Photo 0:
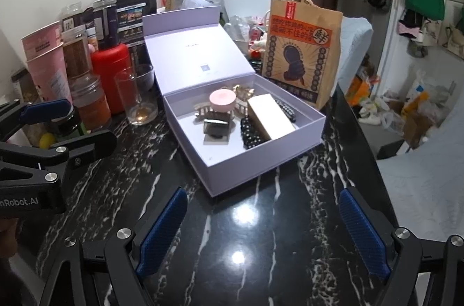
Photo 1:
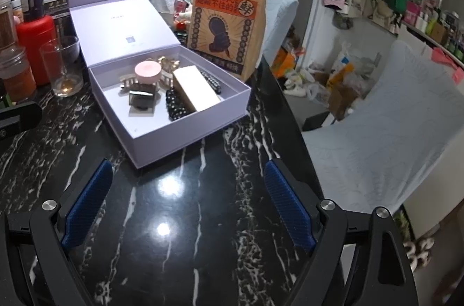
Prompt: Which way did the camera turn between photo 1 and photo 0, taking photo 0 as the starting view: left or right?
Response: right

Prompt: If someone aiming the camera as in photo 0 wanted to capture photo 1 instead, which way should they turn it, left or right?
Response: right

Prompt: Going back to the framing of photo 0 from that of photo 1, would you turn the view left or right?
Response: left

